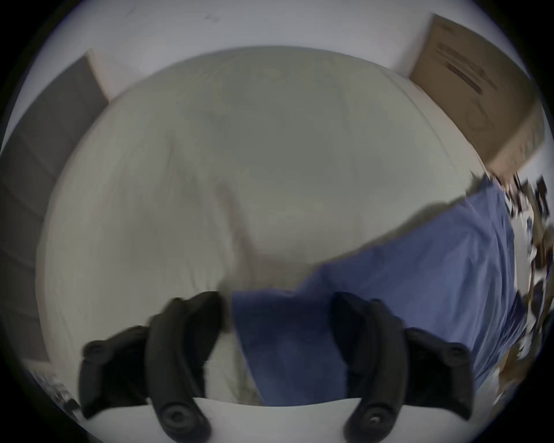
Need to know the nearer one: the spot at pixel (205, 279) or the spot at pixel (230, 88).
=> The spot at pixel (205, 279).
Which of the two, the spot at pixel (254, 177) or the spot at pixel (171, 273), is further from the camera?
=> The spot at pixel (254, 177).
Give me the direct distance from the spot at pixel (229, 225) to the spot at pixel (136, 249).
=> 9.0 centimetres.
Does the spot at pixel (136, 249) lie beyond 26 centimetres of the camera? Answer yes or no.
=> No.
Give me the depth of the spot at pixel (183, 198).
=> 12.1 centimetres.
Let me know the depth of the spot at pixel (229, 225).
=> 11.3 centimetres.
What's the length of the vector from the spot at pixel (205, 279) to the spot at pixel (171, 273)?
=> 2.8 centimetres.
